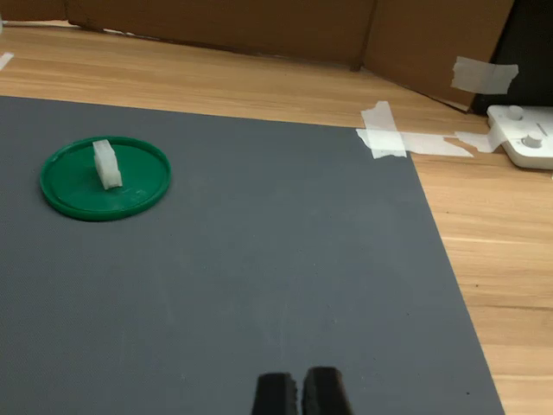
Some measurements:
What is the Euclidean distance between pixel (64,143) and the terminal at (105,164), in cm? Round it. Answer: 7 cm
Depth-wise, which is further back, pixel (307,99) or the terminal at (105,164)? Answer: pixel (307,99)
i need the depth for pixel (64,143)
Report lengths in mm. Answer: 407 mm
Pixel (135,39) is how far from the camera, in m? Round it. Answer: 0.56 m
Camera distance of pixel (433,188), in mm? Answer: 423 mm
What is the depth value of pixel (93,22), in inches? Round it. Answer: 22 in
